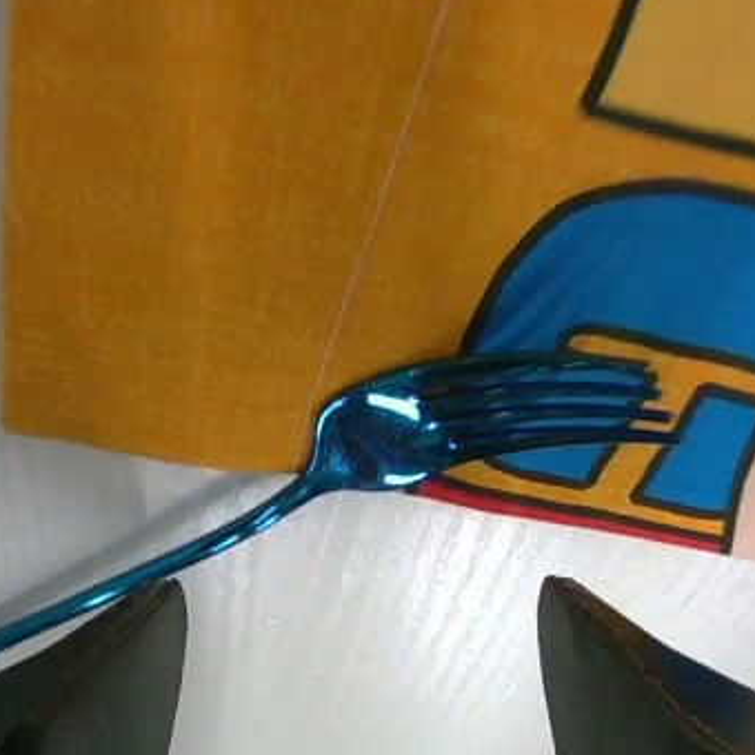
Measured from the fingertips, the fork at pixel 418,420 is three centimetres away.
